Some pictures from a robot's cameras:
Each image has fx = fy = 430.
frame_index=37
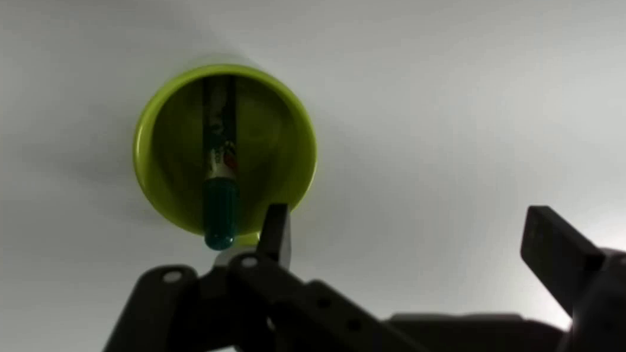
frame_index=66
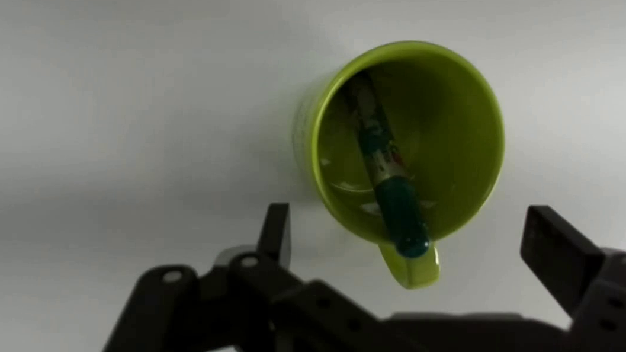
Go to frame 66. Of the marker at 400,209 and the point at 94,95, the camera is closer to the marker at 400,209.
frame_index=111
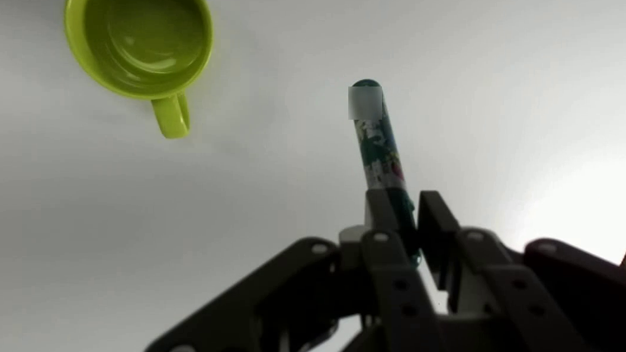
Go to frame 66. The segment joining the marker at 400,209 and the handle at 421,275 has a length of 4.5 cm.
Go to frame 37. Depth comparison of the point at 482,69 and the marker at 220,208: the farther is the point at 482,69.
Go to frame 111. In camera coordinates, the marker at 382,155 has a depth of 18.7 cm.
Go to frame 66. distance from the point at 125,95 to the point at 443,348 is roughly 22.8 cm
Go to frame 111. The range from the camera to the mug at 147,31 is 34.8 cm.
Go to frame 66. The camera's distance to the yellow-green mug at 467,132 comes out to 21.1 cm.
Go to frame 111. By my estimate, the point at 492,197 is 47.9 cm from the camera.
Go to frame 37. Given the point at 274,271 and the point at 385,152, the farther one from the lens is the point at 385,152.
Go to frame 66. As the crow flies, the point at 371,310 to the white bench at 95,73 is 22.4 cm.
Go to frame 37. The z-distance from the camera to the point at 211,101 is 24.6 cm.
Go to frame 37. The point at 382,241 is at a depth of 35.1 cm.
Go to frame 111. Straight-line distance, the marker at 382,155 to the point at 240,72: 22.8 cm.
